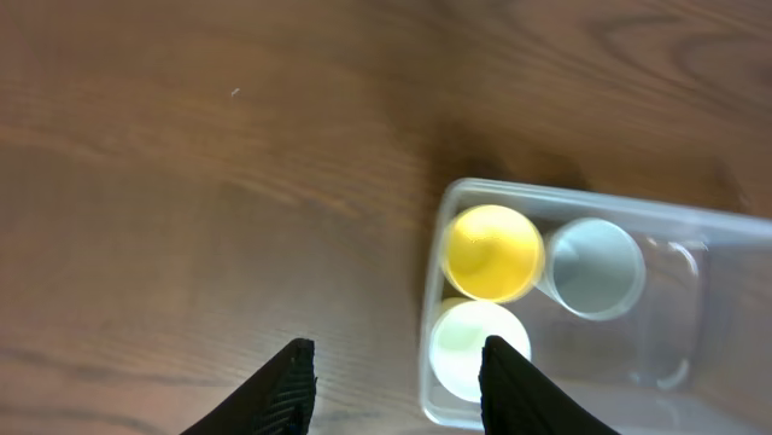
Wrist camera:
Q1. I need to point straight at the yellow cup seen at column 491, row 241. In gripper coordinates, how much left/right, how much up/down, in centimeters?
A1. right 9.9 cm, then down 11.5 cm

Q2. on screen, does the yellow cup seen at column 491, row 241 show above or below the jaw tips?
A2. above

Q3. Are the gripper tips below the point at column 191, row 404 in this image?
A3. no

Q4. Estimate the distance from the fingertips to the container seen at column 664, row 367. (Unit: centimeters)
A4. about 43.7 cm

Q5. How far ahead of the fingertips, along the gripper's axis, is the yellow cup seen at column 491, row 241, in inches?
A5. about 10.3 in

